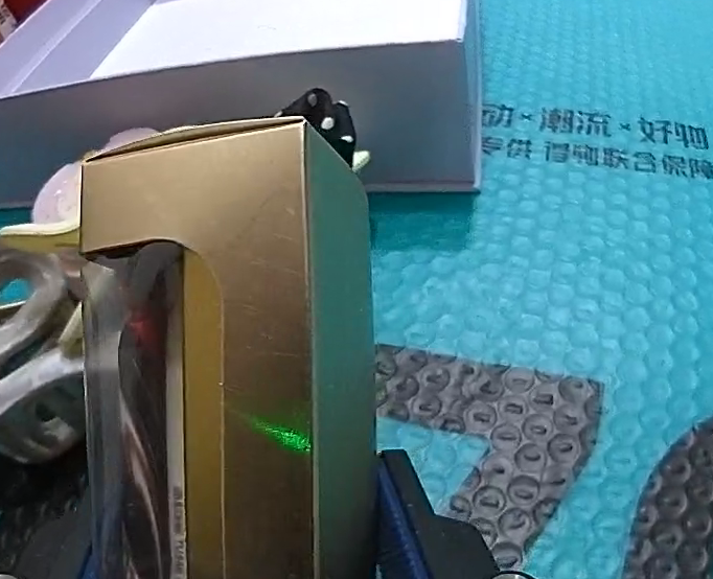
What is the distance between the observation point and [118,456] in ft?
0.287

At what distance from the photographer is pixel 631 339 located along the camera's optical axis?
0.171 meters

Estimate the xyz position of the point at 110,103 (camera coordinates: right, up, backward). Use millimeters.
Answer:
(-88, 69, -216)

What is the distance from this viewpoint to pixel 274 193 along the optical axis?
9.0cm

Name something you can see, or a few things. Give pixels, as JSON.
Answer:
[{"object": "gold window box", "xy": [269, 416]}]

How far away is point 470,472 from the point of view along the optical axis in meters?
0.155

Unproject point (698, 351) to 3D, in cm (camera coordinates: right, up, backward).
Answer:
(9.8, -1.7, -16.4)

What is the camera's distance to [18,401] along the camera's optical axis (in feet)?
0.494

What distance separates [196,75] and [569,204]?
132 mm

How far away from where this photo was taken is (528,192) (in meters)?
0.216

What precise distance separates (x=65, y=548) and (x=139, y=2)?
15.34 inches

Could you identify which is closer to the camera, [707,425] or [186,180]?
[186,180]

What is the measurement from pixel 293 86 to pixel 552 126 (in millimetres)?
103

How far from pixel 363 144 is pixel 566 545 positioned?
0.140 meters

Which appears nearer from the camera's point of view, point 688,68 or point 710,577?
point 710,577

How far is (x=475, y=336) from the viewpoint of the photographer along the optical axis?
181 mm

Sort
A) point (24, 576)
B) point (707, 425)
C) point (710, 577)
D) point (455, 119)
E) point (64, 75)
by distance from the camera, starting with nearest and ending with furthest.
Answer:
1. point (24, 576)
2. point (710, 577)
3. point (707, 425)
4. point (455, 119)
5. point (64, 75)

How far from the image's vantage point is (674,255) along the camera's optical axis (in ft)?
0.613
